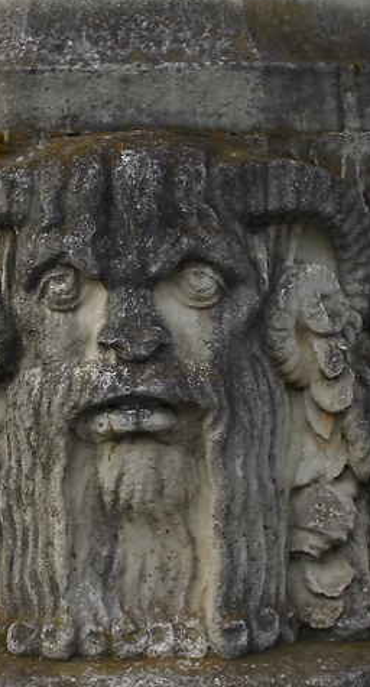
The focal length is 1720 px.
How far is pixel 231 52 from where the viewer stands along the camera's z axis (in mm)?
3751

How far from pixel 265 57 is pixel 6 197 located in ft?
2.20

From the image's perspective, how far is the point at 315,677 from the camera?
11.4 ft

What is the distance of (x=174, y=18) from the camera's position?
12.4 ft

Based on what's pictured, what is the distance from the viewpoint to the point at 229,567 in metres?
3.54

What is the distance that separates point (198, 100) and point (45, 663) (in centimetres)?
123

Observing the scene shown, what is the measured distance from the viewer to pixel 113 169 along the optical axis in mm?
3527

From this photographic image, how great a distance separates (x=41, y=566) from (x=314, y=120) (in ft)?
3.79

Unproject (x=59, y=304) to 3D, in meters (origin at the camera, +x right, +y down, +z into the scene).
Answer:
(-0.26, -0.08, 3.55)

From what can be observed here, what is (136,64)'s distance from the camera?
373cm

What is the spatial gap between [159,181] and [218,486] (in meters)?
0.63

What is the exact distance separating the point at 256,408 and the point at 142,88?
2.43ft

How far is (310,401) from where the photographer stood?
12.2 ft

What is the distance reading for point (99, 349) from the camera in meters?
3.52

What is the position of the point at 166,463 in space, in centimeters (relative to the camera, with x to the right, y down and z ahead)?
(-4, 24, 354)

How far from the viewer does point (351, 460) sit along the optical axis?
372 centimetres

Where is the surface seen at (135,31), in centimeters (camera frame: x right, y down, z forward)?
(-11, -69, 377)

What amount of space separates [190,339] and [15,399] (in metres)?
0.38
